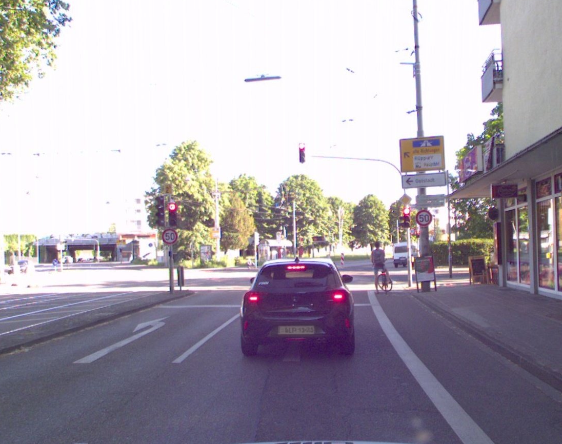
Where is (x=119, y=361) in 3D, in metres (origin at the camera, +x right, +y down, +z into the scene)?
(-2.28, 1.98, 7.13)

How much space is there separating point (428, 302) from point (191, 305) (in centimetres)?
678

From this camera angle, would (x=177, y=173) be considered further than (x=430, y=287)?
Yes

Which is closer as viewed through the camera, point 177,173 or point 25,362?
point 25,362

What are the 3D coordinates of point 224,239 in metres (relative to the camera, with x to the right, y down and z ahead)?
(-7.08, 2.41, 64.40)

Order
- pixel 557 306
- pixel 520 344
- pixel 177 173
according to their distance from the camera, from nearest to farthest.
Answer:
pixel 520 344
pixel 557 306
pixel 177 173

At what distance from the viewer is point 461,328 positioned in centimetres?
931

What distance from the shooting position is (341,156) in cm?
2101

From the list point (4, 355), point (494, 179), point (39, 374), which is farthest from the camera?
point (494, 179)

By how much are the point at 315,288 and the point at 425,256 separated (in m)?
32.5

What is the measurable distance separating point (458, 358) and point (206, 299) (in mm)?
11072

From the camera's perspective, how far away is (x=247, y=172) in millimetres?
78347

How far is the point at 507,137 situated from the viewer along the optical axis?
1530cm

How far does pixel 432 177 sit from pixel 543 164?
239 inches

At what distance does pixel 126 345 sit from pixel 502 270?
12.8 m

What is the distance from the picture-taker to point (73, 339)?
9.17 m

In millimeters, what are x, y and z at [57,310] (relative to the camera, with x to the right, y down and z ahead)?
(-6311, 2523, 14387)

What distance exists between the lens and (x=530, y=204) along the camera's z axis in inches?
528

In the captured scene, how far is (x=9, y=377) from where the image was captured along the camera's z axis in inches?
251

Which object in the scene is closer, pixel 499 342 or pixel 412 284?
pixel 499 342

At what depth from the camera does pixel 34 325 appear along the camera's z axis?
448 inches

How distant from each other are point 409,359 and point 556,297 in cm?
713

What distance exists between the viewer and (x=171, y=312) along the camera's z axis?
13156 mm
